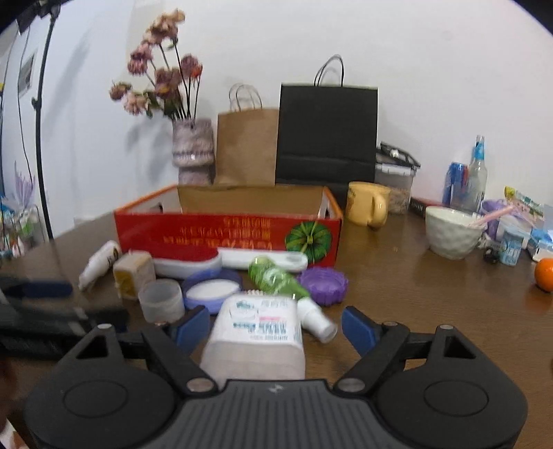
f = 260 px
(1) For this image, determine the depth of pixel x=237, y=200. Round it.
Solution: 54 centimeters
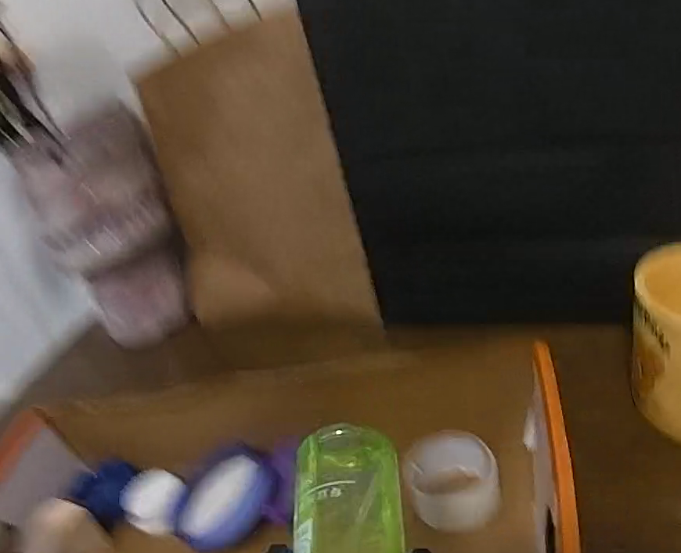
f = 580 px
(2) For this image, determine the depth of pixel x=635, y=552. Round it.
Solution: 22 centimeters
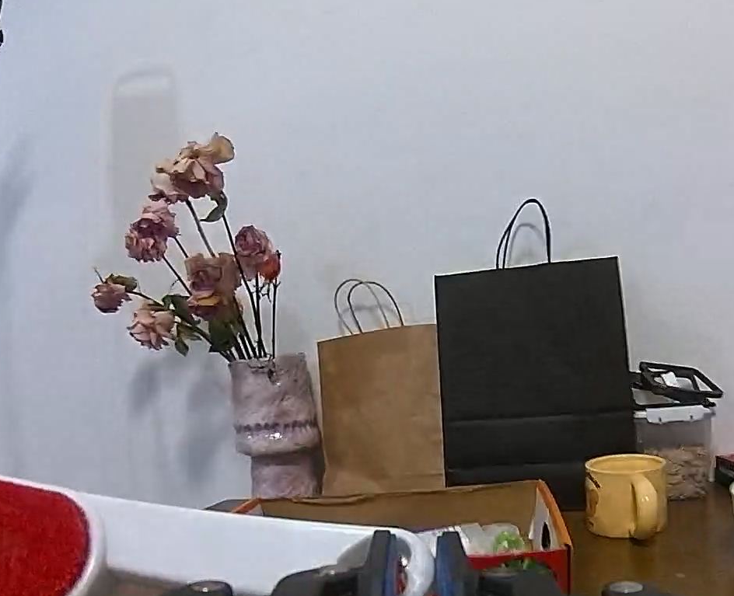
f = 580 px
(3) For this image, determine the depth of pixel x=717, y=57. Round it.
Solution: 75 centimeters
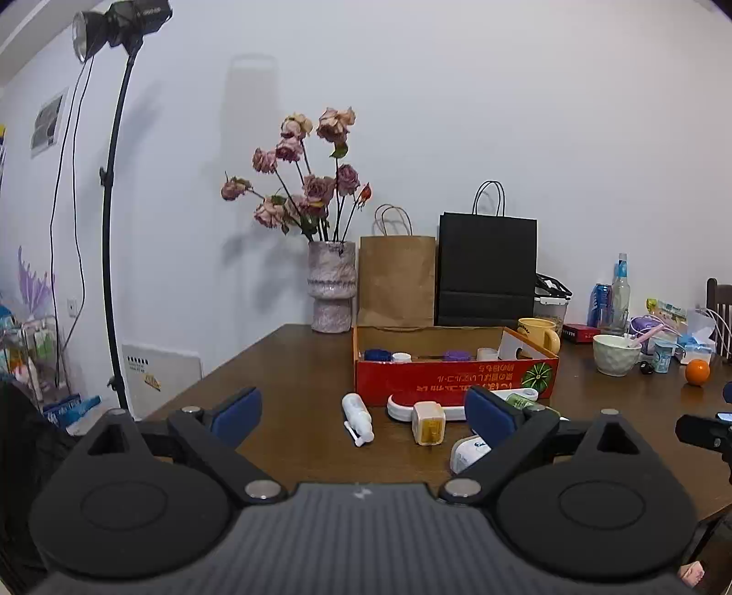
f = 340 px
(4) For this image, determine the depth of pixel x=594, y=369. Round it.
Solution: 61 centimeters
